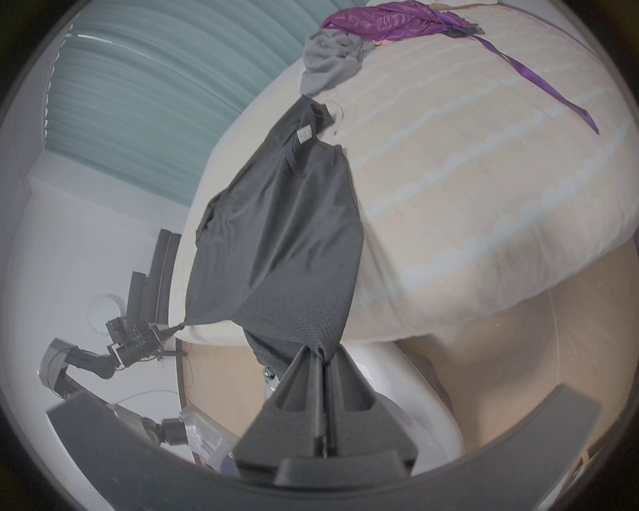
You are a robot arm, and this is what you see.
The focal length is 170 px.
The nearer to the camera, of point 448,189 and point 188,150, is point 448,189.
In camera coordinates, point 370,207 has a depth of 17 centimeters.
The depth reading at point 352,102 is 24 centimeters.
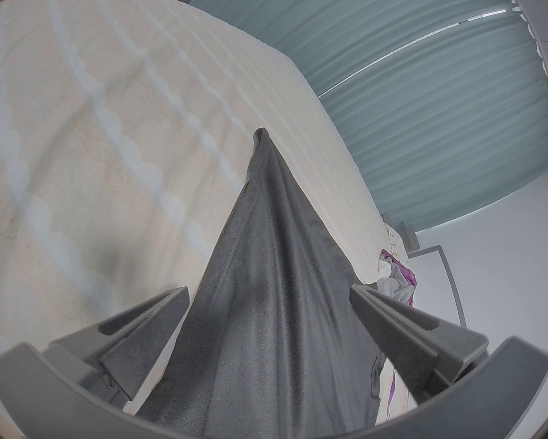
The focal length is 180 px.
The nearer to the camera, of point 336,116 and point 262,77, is point 262,77.
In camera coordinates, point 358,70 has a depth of 100 centimeters.
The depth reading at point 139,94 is 11 centimeters.
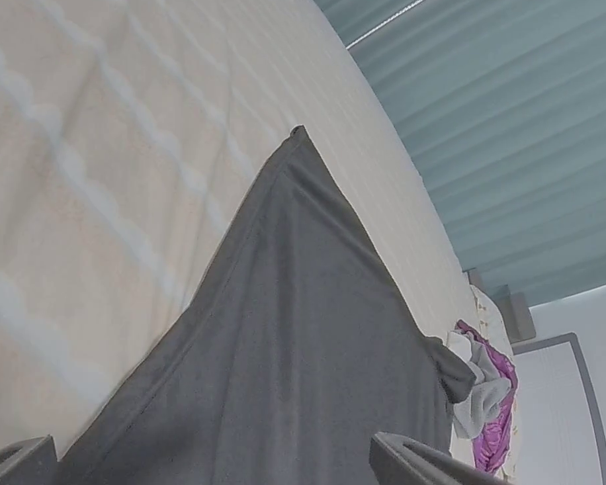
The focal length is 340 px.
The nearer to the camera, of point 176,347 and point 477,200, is point 176,347.
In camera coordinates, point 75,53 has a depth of 18 centimeters.
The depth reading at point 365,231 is 49 centimeters.
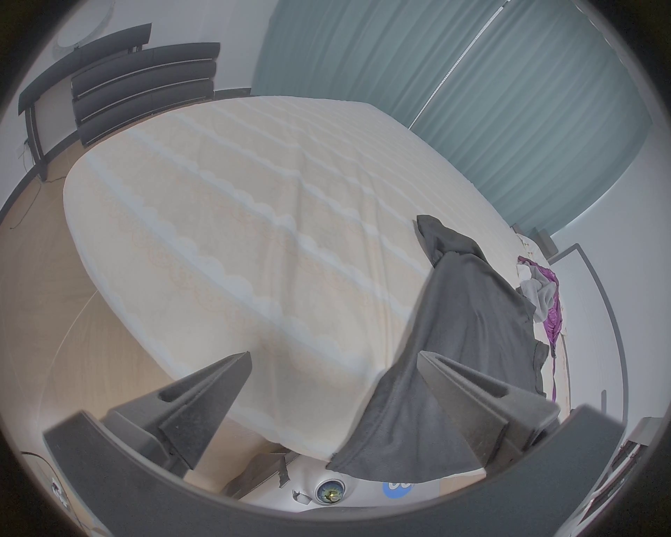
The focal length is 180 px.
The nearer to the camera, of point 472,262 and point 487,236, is point 472,262.
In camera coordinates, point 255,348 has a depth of 12 centimeters.
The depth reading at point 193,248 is 13 centimeters.
